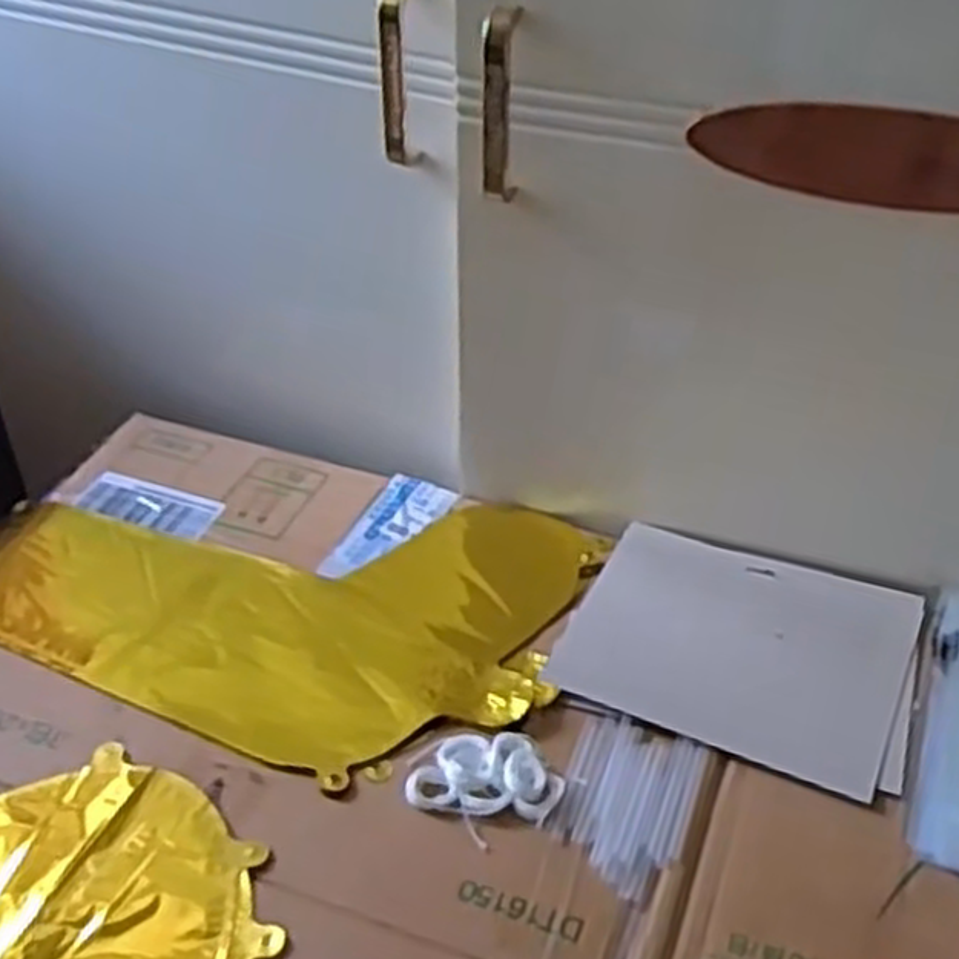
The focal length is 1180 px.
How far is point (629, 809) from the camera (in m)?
0.622
